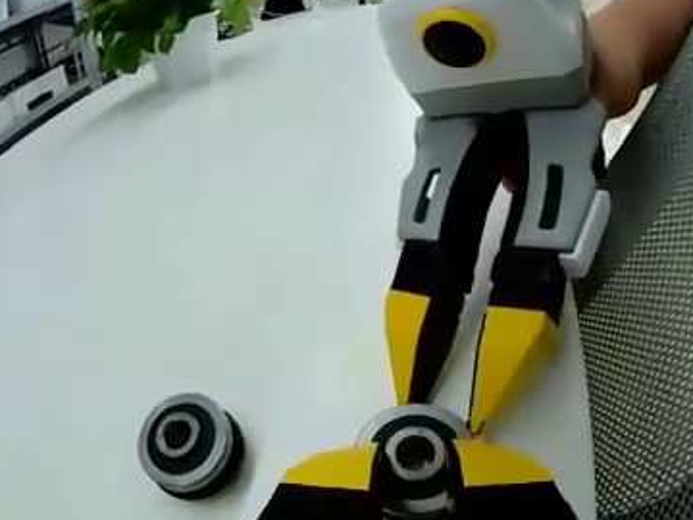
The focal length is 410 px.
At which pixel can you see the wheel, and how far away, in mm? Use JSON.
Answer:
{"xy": [412, 461], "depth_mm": 123}

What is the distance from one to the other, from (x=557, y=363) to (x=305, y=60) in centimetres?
66.8

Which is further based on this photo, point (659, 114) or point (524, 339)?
point (659, 114)

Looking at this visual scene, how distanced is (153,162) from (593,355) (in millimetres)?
436

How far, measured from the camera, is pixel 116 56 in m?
0.610

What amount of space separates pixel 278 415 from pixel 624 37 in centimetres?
25.3

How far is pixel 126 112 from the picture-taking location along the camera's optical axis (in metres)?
0.641

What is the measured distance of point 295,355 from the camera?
18.2 centimetres

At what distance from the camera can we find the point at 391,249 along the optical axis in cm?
23.0

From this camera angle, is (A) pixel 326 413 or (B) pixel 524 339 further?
(A) pixel 326 413

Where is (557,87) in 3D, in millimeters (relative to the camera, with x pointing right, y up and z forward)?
(72, 62, 120)

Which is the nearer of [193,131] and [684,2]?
[684,2]

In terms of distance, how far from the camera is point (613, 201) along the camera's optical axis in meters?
0.198

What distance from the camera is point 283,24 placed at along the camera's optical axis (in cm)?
127.0

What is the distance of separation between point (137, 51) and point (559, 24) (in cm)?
76.3

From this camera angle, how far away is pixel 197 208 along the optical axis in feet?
0.993

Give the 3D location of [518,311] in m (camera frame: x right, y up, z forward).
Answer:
(0.057, -0.017, 0.126)

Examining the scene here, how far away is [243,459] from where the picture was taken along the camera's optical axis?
0.144m
